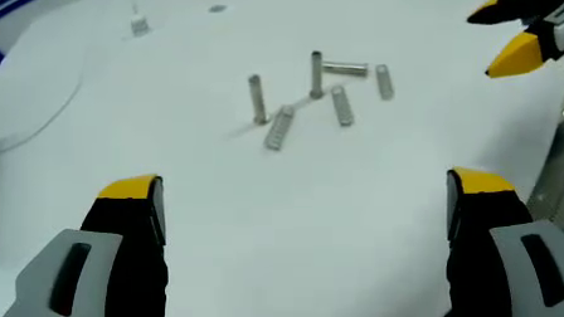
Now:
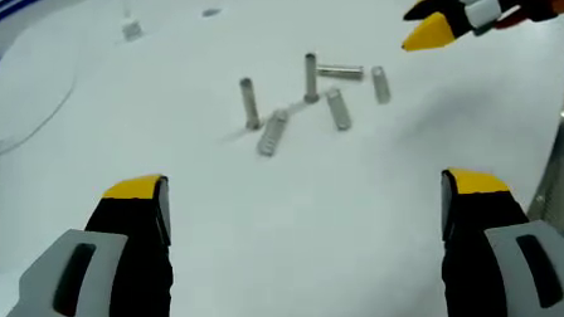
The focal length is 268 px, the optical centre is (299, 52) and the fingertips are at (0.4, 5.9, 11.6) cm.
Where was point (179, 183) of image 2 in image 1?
[182, 180]
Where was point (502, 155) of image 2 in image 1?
[502, 151]
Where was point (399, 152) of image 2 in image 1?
[401, 148]
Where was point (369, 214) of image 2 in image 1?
[371, 208]
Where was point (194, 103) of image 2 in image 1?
[201, 100]
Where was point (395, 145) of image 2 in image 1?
[398, 140]
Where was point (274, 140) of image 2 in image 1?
[281, 134]
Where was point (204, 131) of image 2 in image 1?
[211, 127]
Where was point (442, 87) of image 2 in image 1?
[445, 84]
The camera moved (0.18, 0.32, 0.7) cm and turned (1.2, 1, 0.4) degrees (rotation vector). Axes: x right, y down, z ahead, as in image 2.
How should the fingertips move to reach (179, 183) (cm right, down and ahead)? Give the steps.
Same point in image 1: (182, 180)
Lens distortion: too large to triangulate
Depth ≈ 20.5 cm
Right of the camera ≈ -11.0 cm
Down from the camera ≈ 11.9 cm
Offset = (right, down, depth) − fingertips = (-11.0, 11.9, 20.5) − (0.4, 5.9, 11.6) = (-11.4, 6.0, 8.9) cm
Between the fingers? no
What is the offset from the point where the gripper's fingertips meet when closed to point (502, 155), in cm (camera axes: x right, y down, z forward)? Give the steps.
Same point in image 1: (502, 151)
Lens distortion: too large to triangulate
Depth ≈ 20.2 cm
Right of the camera ≈ 21.0 cm
Down from the camera ≈ 10.7 cm
Offset = (right, down, depth) − fingertips = (21.0, 10.7, 20.2) − (0.4, 5.9, 11.6) = (20.6, 4.8, 8.6) cm
Between the fingers? no
